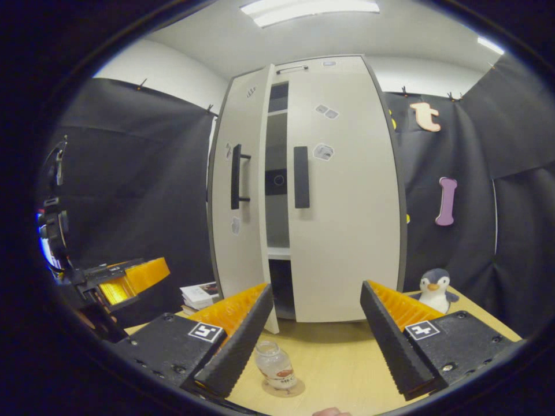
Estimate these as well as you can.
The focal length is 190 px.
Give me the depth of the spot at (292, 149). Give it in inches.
About 15.9 inches.
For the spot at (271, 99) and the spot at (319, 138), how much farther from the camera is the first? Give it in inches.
About 8.8 inches.
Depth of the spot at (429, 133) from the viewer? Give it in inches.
About 28.2 inches.
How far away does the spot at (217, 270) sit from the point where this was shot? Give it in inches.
About 21.4 inches.
